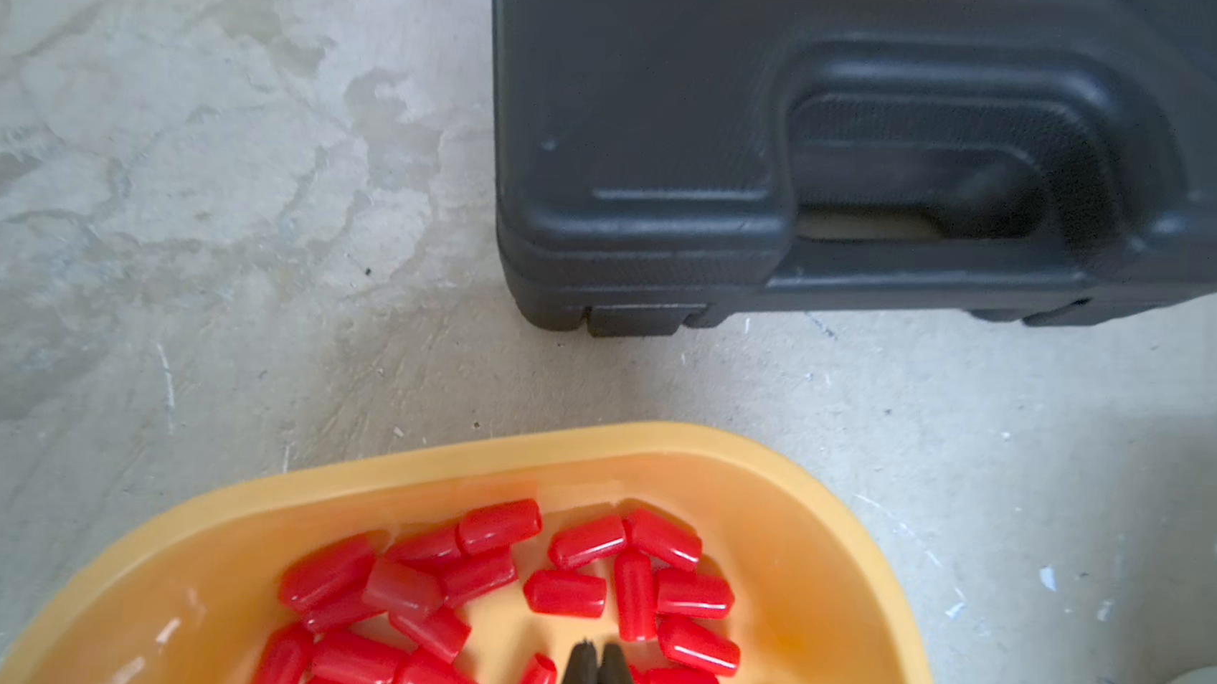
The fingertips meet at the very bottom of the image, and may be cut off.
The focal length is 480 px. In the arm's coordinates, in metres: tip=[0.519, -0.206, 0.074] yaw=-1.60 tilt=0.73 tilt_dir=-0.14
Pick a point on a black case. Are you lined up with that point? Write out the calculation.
Black case: at (1061, 118)
Spot straight below the gripper: (585, 631)
Error right in the image ≈ 0.123 m
Error up in the image ≈ 0.127 m
Image right, in the arm's axes = (cos(yaw), sin(yaw)) = (cos(-1.60), sin(-1.60)) = (-0.029, -1.000)
Image up, in the arm's axes = (-sin(yaw), cos(yaw)) = (1.000, -0.029)
Move = error right × image right + error up × image up = 0.123 × (-0.029, -1.000) + 0.127 × (1.000, -0.029) = (0.123, -0.127) m
Goal = tip + move = (0.519, -0.206) + (0.123, -0.127) = (0.642, -0.333) m
Distance to move = √(0.123² + (-0.127)²) = 0.177 m
Lined up (within 0.02 m)? 0.177 ≥ 0.02, so no
